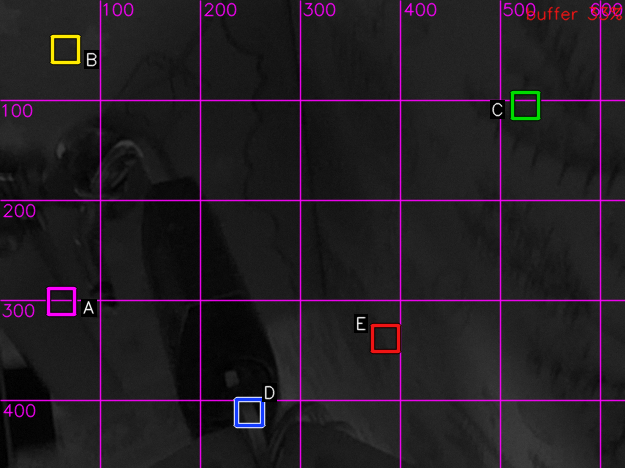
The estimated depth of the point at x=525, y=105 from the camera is 2.8 inches.
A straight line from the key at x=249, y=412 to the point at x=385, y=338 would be 2.8 inches long.
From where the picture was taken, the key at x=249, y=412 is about 3.6 inches away.
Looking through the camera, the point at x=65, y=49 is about 4.7 inches away.
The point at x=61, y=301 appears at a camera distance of 6.2 inches.
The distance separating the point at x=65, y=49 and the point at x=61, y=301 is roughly 2.3 inches.
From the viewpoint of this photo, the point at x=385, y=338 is 6.3 inches away.
